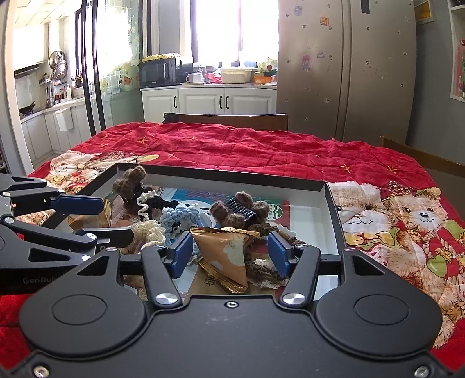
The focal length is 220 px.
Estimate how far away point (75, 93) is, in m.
2.62
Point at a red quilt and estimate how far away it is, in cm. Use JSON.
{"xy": [247, 149], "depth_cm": 43.0}
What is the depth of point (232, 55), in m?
1.92
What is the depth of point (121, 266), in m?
0.08
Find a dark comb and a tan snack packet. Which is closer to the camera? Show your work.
Dark comb: at (241, 208), depth ≈ 22.6 cm
Tan snack packet: at (224, 255), depth ≈ 14.6 cm
Compare the depths: 14.6 < 22.6
Closer: tan snack packet
